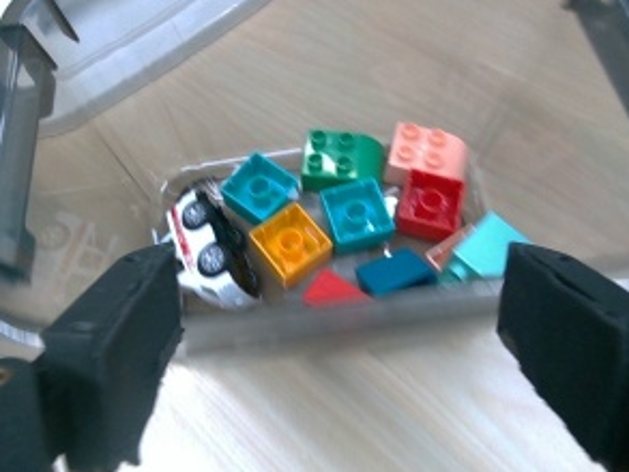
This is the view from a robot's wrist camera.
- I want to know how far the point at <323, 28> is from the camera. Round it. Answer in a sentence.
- The camera is 0.34 m from the point at <323, 28>.
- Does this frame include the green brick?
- yes
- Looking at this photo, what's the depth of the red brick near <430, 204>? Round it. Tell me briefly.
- About 0.26 m from the camera.
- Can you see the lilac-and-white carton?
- no
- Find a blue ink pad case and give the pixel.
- I can't find the blue ink pad case in this picture.
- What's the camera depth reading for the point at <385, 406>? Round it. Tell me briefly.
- About 0.24 m from the camera.
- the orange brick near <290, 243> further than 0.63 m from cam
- no
